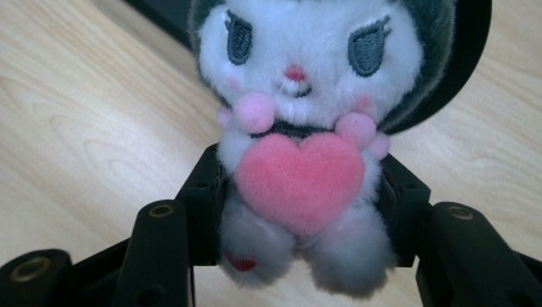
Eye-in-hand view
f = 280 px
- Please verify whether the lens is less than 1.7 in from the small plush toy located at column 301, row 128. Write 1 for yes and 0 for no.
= 0
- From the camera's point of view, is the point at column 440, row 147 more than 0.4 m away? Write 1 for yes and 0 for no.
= 0
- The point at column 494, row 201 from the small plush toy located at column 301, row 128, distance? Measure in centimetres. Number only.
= 18.7
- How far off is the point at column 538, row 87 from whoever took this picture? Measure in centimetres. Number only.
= 18.7
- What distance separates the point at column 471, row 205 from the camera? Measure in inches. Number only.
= 7.4
